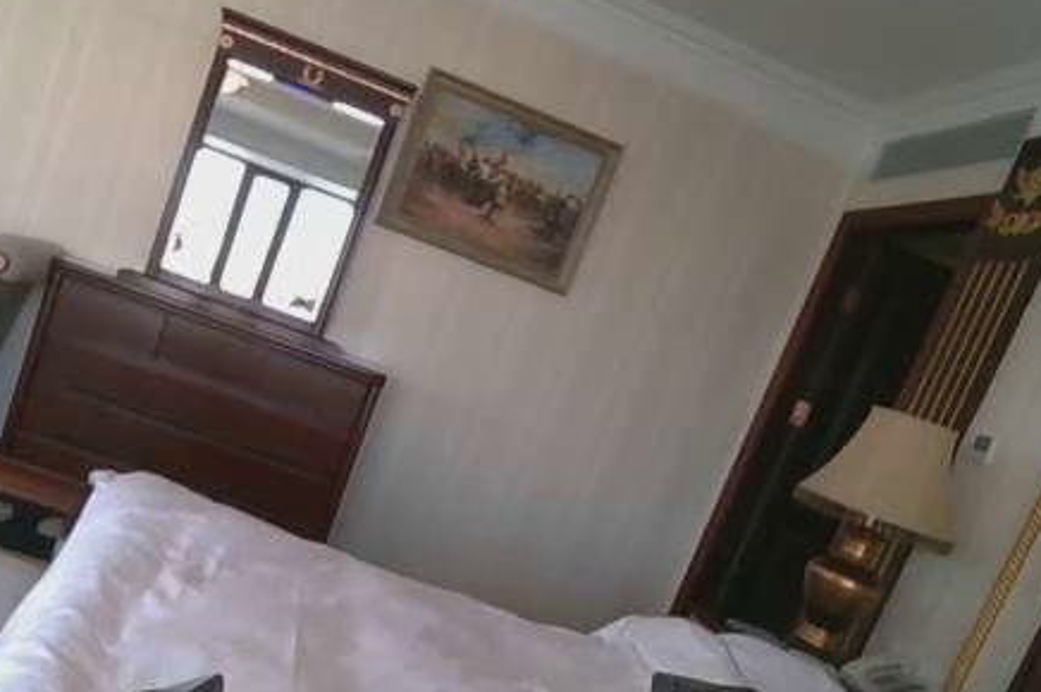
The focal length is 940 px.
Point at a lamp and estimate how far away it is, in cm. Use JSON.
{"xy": [886, 478], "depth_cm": 252.0}
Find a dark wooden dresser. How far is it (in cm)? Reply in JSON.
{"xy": [149, 375], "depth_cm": 315.4}
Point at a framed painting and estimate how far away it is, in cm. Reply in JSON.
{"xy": [497, 184], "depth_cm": 360.9}
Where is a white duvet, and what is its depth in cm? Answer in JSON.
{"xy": [361, 669], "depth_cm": 124.8}
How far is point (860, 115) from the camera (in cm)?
368.3
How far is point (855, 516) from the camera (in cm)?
258.1
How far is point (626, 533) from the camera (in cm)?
395.1
